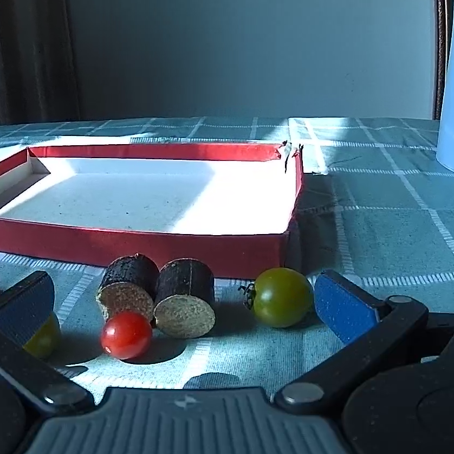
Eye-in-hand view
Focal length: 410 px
Suppose the green tomato at (283,296) gets packed so it sits right over the red cherry tomato at (127,333). In the photo, does the green tomato at (283,296) move left or right?
Answer:
left
From the camera's angle, does the red cherry tomato at (127,333) head right if it's pushed at the green tomato at (283,296)?
Answer:
yes
